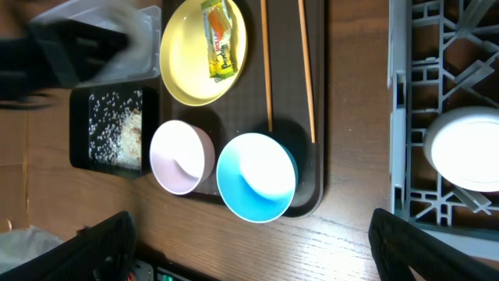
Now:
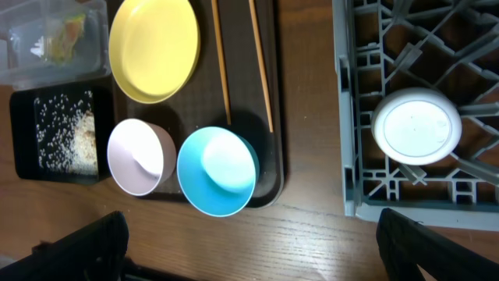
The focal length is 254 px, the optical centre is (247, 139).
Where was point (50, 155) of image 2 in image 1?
[98, 148]
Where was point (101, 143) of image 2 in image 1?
[146, 140]
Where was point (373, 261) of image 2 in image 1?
out of view
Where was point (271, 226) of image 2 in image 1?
[306, 238]
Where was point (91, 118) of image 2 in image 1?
[138, 116]
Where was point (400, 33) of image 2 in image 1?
[463, 48]
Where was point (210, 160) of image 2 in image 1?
[249, 166]
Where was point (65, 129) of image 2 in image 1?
[114, 125]
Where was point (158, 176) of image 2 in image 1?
[197, 177]
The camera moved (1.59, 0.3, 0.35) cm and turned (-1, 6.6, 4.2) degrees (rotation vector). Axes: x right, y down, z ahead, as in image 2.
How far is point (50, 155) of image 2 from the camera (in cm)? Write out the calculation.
In image 1: (98, 148)
Lens distortion: small
With the camera's turn undone = (98, 148) rotated by (1, -6.6, -4.2) degrees = (57, 157)
Disparity in x = 57 - 50 = 7 px, too small to triangulate
Depth by eye ~ 55.3 cm
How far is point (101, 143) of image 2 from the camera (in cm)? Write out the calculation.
In image 1: (146, 140)
Lens distortion: small
With the camera's turn undone = (146, 140) rotated by (1, -6.6, -4.2) degrees = (111, 144)
Disparity in x = 111 - 101 = 10 px
Pixels from centre = 111 - 247 = -136 px
Depth = (focal length * move right - pixels from centre * move ahead) / disparity = (254 * 1.59 - (-136) * 0.35) / 10 = (403.86 - (-47.6)) / 10 = 451.46 / 10 = 45.1 cm
